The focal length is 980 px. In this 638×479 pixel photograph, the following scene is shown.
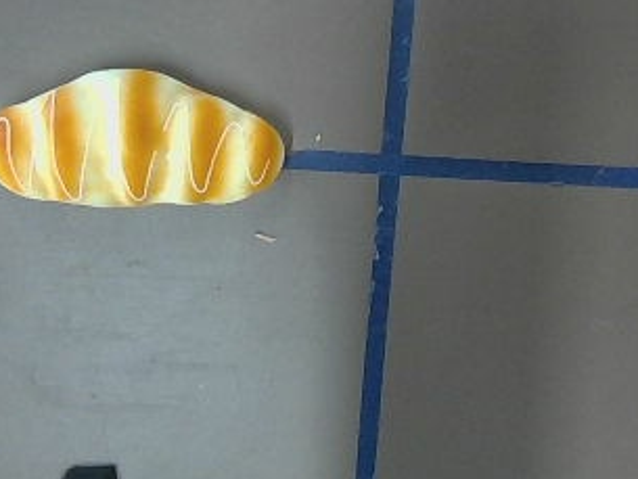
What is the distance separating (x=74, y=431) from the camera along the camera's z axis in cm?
48.7

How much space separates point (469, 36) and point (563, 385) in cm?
17.6

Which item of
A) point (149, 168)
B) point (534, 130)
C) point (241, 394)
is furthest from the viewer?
point (241, 394)

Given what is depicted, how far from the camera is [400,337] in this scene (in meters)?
0.47

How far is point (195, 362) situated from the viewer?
1.572 feet

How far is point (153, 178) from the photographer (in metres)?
0.43

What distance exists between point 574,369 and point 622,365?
24 millimetres

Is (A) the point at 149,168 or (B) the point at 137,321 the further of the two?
(B) the point at 137,321

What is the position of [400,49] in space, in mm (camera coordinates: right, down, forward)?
(37, -87, 446)

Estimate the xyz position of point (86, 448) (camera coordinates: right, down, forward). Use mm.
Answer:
(-115, 104, 489)

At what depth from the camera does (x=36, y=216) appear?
0.46 meters

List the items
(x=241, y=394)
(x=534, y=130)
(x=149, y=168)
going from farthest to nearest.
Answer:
(x=241, y=394)
(x=534, y=130)
(x=149, y=168)

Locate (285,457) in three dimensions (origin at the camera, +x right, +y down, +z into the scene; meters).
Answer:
(-0.017, 0.109, 0.489)

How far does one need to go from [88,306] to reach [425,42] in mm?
202

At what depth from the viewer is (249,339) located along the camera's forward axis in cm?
47.6

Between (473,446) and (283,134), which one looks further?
(473,446)

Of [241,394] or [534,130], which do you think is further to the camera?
[241,394]

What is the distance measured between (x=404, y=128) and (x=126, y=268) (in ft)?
0.48

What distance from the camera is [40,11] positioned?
0.44 meters

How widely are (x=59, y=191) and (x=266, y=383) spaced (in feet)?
0.45

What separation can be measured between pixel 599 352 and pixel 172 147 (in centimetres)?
22.8

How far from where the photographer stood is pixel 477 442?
19.18 inches

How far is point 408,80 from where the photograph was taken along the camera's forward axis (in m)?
0.45
